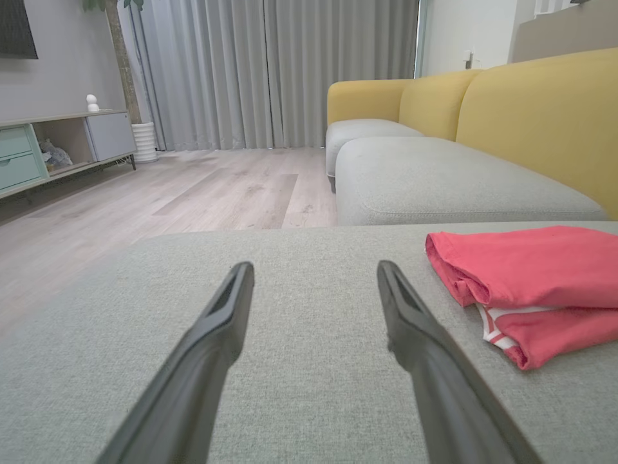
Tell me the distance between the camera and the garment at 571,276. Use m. 0.24
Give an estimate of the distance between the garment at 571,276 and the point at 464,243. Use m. 0.09
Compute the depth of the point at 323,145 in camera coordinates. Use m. 3.67
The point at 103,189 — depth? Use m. 2.19
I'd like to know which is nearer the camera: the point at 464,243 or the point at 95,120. point at 464,243
